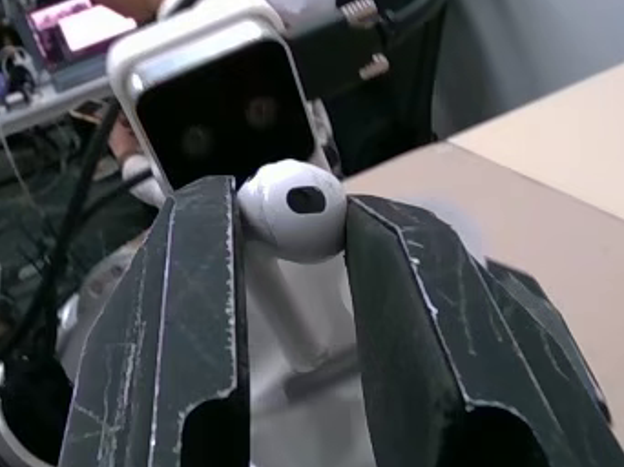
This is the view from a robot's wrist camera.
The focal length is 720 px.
Question: How do point [181, 197] and point [524, 205] compare, which is closer to the camera? Answer in a sentence.
Answer: Comparing point [181, 197] with point [524, 205], the nearer to the camera is point [181, 197].

Question: What's the range from the camera to point [444, 464] in centimeters? Roughly is fine. Answer in a sentence.
Answer: Relative to the camera, point [444, 464] sits at a depth of 7 cm.

Question: How distant is point [234, 294] from point [207, 376] in centimeters? Roughly is fine. Answer in a sentence.
Answer: Taking depth into account, point [207, 376] and point [234, 294] are 1 cm apart.

